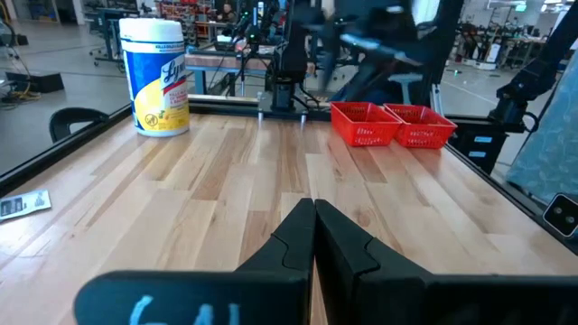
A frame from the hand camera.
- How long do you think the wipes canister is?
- 210 mm.
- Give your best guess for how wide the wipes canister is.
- 103 mm.
